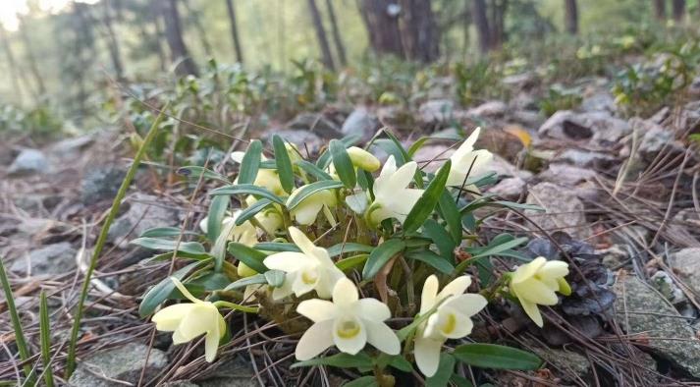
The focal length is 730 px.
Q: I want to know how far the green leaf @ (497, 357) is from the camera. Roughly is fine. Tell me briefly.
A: The depth of the green leaf @ (497, 357) is 284 mm.
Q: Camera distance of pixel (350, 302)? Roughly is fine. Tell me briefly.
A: Looking through the camera, pixel (350, 302) is about 269 mm away.
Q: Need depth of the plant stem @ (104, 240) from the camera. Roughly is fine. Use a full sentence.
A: From the look of it, the plant stem @ (104, 240) is 315 mm from the camera.
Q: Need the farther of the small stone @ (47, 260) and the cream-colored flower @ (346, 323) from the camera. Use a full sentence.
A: In terms of distance to the camera, between the small stone @ (47, 260) and the cream-colored flower @ (346, 323) the larger belongs to the small stone.
